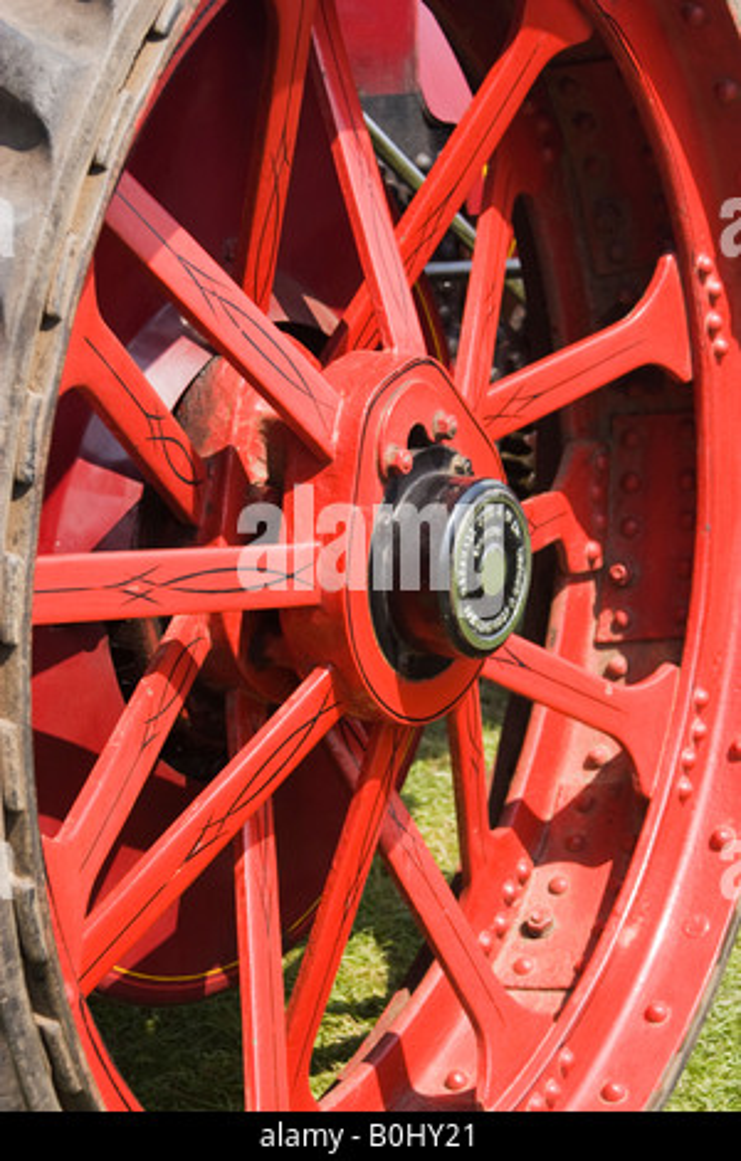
[request] What's the depth to the black hub cap near (448, 569)? Report lengths in meters.
[reply] 3.1 meters
[request] From this vantage point, how far off is the red spoke near (260, 947)? Report lengths in meters.
[reply] 3.1 meters
[request] Before the grasp: does the black hub cap near (448, 569) fit within a 0.19 meters grip aperture? Write 1 for yes and 0 for no.
[reply] 0
